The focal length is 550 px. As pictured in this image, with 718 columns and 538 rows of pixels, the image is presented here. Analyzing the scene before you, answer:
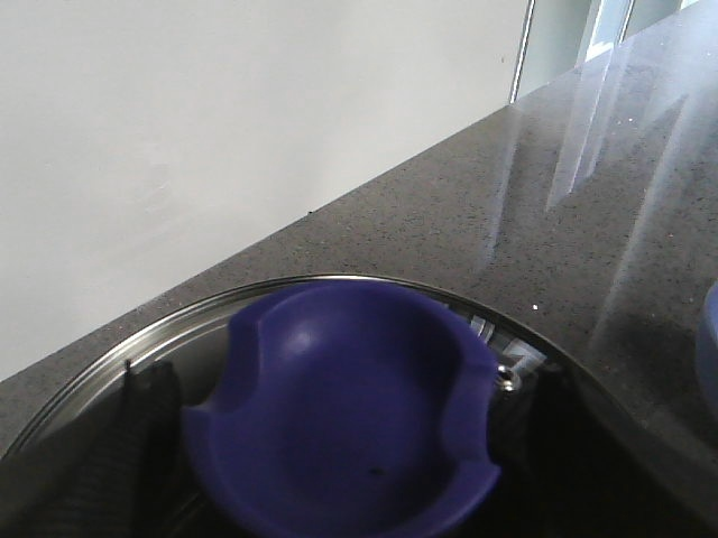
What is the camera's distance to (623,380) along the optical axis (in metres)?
0.355

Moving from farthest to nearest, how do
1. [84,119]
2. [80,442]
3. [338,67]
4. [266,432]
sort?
[338,67], [84,119], [266,432], [80,442]

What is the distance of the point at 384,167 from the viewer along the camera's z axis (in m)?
0.546

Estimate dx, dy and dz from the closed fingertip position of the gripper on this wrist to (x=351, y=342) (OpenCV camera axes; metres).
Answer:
(-0.001, -0.013, 0.002)

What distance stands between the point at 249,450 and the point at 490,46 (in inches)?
23.07

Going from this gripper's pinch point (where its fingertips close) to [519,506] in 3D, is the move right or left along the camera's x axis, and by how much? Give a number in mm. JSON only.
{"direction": "right", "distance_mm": 28}

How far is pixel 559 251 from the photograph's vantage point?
0.461 m

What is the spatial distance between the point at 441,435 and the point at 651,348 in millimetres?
335

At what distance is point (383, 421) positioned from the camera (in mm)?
103

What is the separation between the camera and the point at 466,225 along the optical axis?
48.6cm

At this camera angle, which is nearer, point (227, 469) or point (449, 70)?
point (227, 469)

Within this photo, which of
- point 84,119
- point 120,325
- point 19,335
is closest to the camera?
point 84,119

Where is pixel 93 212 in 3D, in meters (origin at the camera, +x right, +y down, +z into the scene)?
(-0.161, -0.021, 0.338)

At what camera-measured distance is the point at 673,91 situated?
0.746 metres

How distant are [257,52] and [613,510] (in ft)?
1.191

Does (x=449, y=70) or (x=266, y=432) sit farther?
(x=449, y=70)

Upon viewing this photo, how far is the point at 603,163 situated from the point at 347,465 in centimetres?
56.6

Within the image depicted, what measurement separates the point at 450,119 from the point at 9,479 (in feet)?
1.886

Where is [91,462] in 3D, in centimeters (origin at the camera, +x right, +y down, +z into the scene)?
(-3.5, 2.8, 7.3)

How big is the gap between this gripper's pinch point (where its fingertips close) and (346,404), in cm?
1.1

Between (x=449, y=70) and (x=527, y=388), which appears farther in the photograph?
(x=449, y=70)

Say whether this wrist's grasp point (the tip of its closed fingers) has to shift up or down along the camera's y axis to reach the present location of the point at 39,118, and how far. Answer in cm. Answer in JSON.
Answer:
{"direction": "up", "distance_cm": 10.0}

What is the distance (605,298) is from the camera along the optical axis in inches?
16.37

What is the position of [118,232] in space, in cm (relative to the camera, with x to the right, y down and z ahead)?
(-15.4, -0.9, 35.6)

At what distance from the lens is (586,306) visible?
1.341 ft

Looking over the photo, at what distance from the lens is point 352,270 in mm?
431

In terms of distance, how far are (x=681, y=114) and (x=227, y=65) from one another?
580 millimetres
